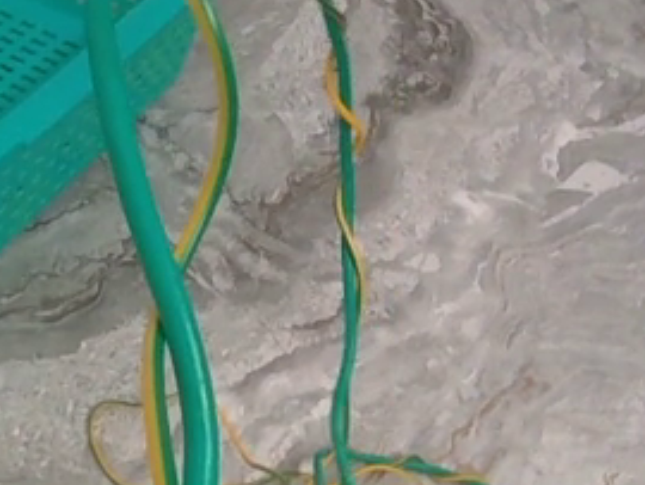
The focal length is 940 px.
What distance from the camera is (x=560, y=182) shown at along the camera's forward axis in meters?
0.481

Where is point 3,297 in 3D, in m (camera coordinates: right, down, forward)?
(-0.135, 0.023, 0.384)

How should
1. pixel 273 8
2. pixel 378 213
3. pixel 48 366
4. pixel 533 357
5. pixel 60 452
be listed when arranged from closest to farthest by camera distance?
pixel 60 452, pixel 48 366, pixel 533 357, pixel 378 213, pixel 273 8

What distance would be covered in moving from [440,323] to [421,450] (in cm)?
6.3

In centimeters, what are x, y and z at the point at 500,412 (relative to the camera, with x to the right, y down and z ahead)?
(7.0, 6.8, 38.9)

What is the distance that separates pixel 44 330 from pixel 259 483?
0.358ft

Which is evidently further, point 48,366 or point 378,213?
point 378,213

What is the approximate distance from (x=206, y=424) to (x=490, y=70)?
1.559ft

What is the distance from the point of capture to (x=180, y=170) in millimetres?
448

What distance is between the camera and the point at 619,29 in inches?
22.55

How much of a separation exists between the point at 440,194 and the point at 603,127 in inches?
4.23

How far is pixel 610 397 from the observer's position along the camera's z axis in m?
0.402

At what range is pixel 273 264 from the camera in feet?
1.378

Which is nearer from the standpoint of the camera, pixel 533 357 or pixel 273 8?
pixel 533 357

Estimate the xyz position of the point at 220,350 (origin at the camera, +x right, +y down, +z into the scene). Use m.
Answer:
(-0.042, 0.045, 0.387)

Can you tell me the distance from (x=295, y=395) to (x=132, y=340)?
7.0 centimetres

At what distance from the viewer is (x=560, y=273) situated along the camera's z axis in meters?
0.443

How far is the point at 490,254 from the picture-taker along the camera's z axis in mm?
444

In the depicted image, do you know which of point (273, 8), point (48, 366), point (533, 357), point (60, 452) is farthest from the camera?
point (273, 8)

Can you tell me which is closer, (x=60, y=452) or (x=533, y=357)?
(x=60, y=452)

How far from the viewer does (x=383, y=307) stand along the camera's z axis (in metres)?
0.414

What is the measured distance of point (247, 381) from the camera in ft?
1.244

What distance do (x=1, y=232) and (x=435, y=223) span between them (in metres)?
0.200
